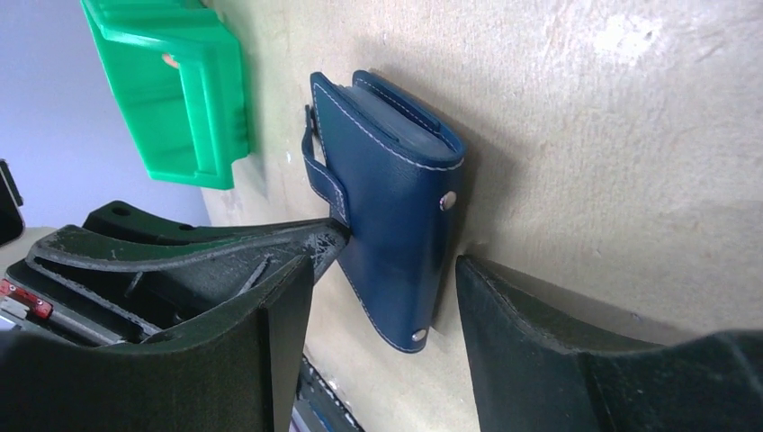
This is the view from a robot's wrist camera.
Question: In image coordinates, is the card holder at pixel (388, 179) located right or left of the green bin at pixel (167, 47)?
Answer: right

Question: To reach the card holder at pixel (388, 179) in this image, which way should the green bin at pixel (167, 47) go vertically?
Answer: down

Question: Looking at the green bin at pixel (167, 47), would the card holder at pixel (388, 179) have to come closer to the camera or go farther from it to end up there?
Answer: farther

